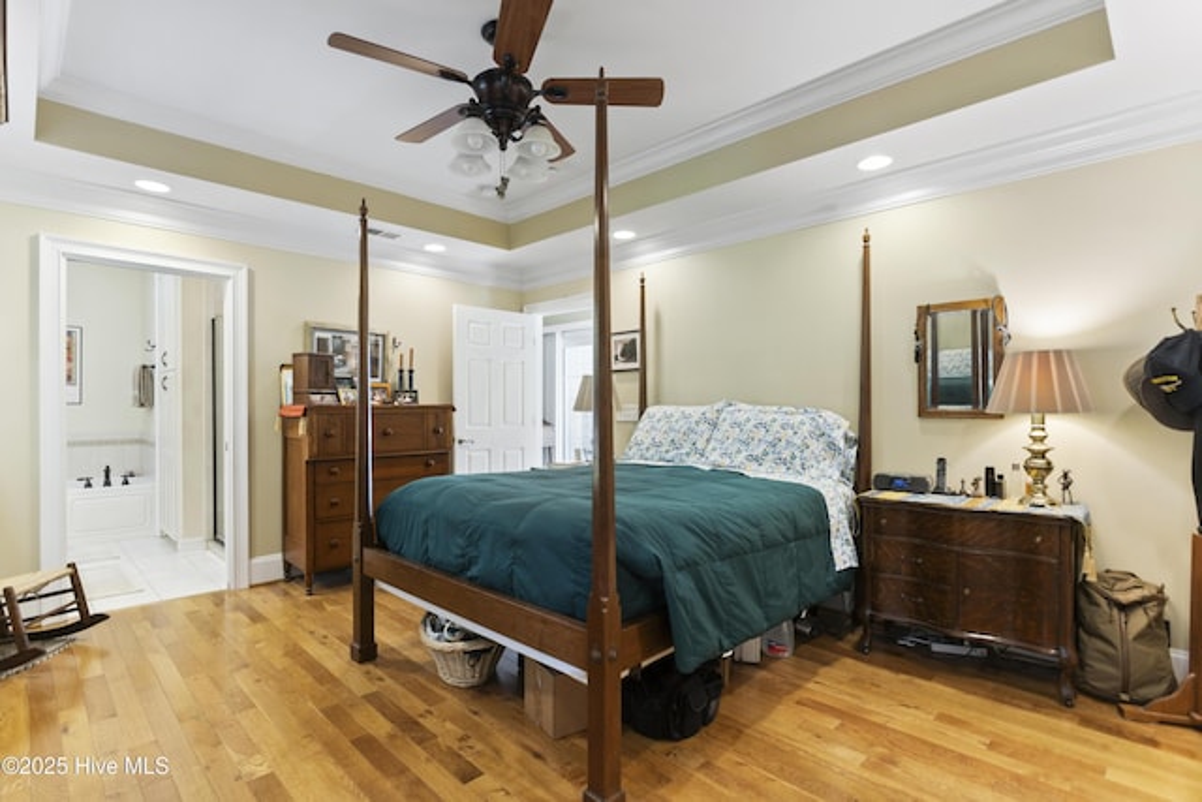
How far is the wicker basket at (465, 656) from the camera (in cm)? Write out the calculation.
Opposite edges: (421, 640), (501, 650)
Real size ≈ 34.2 cm
Size in the image = √((501 − 421)² + (650 − 640)²) = 81 px
Focal length ≈ 620 px
Depth = focal length × real size / size in the image = 620 × 34.2 / 81 = 261.8 cm
